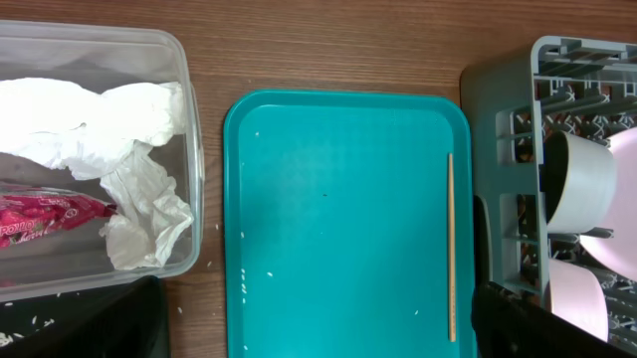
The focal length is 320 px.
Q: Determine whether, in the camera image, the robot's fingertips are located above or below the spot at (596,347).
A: Above
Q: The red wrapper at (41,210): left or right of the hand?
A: left
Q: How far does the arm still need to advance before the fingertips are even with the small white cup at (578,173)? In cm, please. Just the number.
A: 21.8
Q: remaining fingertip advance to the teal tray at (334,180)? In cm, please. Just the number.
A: 27.3
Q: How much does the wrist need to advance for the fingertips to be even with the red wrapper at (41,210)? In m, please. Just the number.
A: 0.135
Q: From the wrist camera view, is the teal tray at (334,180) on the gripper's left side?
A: No
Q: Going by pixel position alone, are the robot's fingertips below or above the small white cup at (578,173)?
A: Below
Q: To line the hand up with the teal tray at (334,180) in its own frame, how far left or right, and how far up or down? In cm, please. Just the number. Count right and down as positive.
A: 1.8, 9.7
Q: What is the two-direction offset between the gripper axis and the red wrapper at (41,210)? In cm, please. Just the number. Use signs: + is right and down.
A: -21.0, 5.5
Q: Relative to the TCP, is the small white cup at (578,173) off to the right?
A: Yes
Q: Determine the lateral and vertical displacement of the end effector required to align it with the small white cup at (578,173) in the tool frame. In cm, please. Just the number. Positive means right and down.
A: 25.8, 6.2
